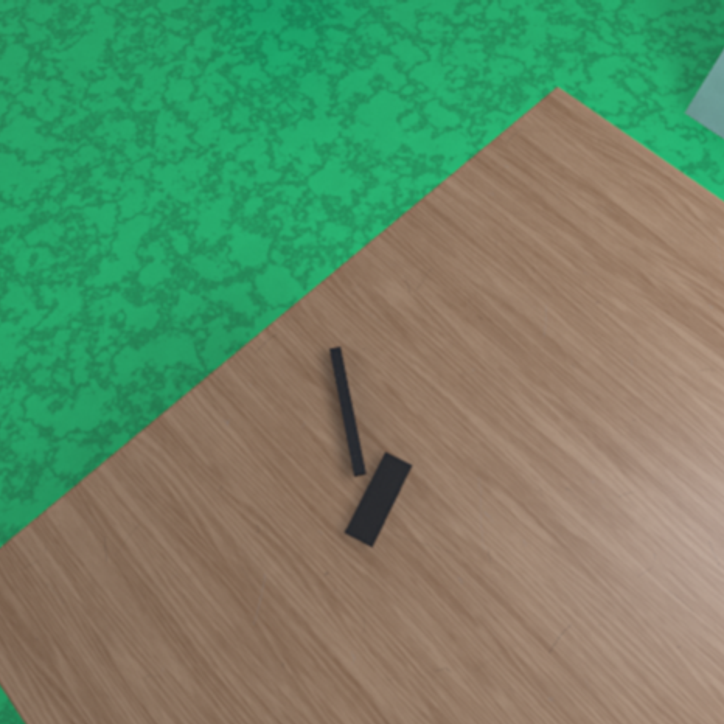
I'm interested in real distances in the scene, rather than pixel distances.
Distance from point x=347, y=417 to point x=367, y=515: 73 millimetres
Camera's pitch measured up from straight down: 22 deg
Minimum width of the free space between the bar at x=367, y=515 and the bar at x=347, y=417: 5 millimetres
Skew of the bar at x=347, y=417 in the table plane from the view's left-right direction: 79 deg
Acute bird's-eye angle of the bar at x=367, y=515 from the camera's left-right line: 63 deg
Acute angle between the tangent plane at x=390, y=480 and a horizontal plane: 0 deg
